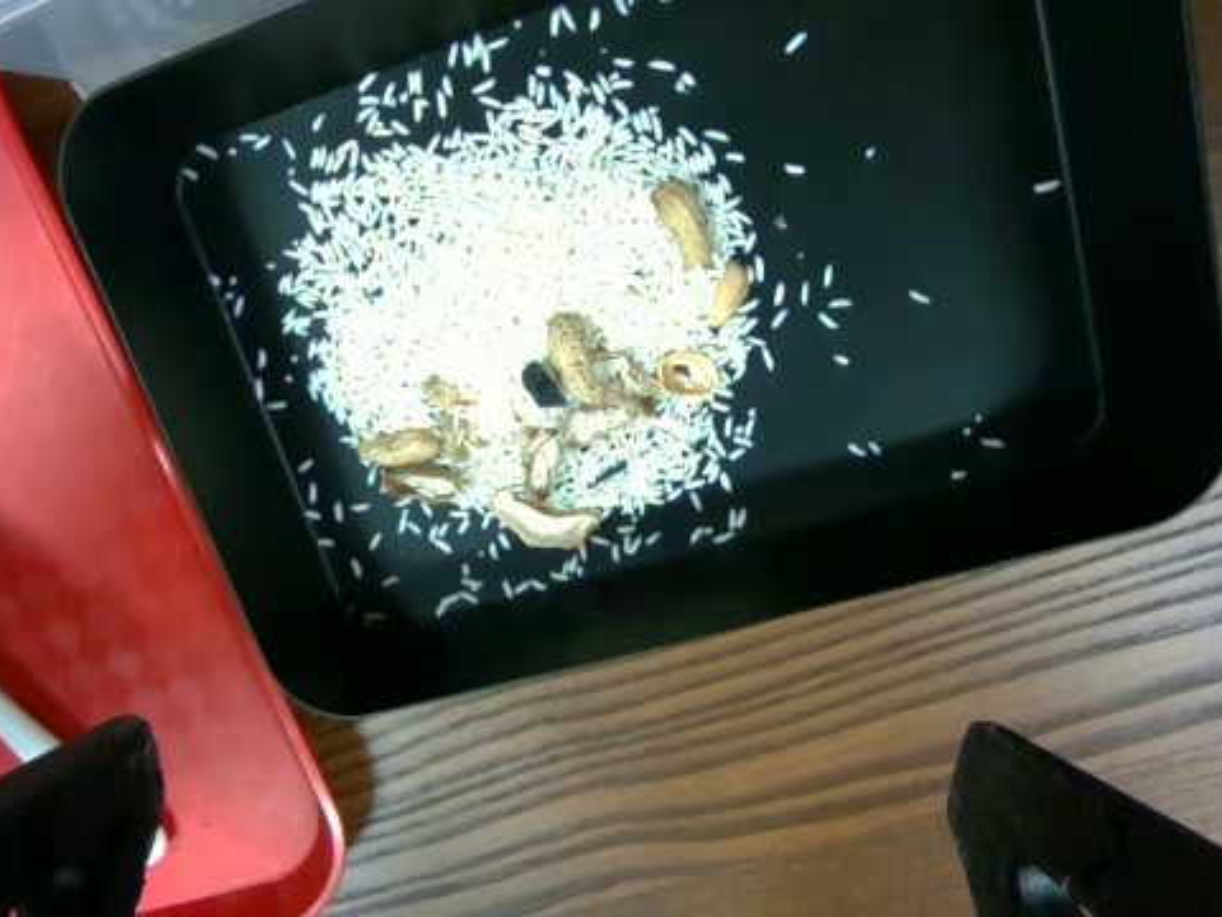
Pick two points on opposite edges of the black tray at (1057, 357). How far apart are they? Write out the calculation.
Physical size: about 27.3 cm
Opposite edges: (151, 400), (1201, 161)
Size in pixels = sqrt((1201 - 151)^2 + (400 - 161)^2) = 1077 px
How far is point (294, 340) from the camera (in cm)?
25.9
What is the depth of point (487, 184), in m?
0.239
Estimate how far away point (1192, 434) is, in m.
0.214
